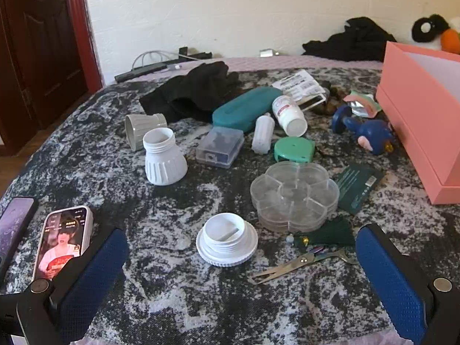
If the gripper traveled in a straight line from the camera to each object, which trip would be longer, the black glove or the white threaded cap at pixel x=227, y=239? The black glove
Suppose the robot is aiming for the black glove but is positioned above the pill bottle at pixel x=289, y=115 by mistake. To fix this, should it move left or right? Left
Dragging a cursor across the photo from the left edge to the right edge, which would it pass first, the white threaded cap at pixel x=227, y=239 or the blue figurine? The white threaded cap
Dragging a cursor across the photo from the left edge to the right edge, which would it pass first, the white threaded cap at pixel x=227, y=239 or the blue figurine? The white threaded cap
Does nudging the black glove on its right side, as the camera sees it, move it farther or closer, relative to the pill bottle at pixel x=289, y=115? Farther
